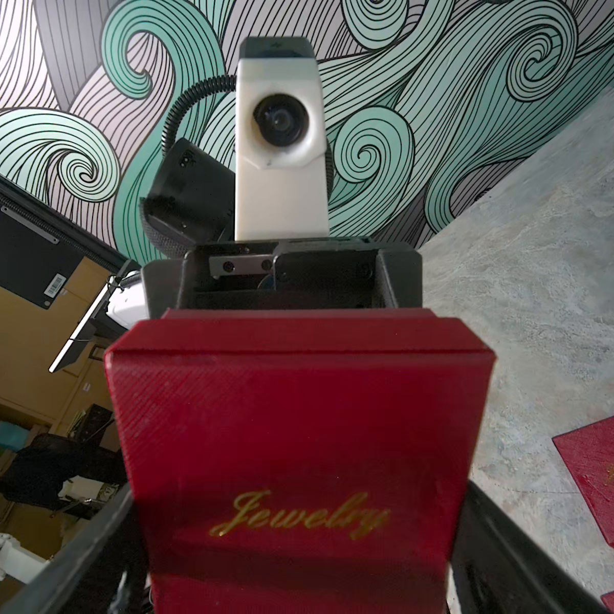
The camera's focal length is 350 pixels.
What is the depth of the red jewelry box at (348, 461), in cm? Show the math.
Physical size: about 7.1 cm
Endpoints: (125, 461), (469, 461)
Apparent size = 469 - 125 = 344 px
Distance from the camera = focal length * physical size / apparent size = 350 * 7.1 / 344 = 7.2 cm
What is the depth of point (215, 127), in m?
0.59
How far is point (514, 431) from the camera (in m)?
0.39
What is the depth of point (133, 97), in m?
0.55
